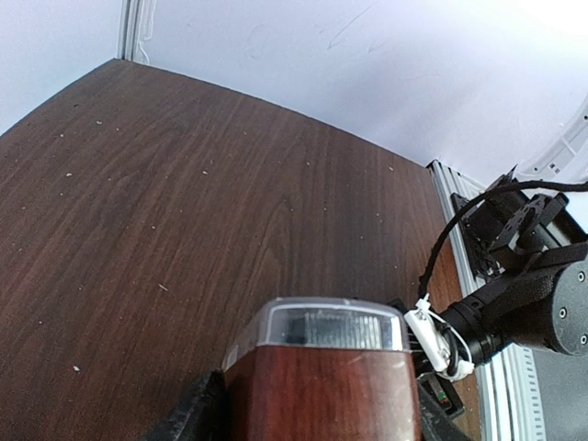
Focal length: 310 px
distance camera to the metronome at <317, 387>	2.2 inches.
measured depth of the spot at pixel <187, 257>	11.3 inches.
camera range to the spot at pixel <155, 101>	16.9 inches.
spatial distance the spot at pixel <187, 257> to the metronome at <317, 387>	10.2 inches.
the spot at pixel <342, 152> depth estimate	20.2 inches.
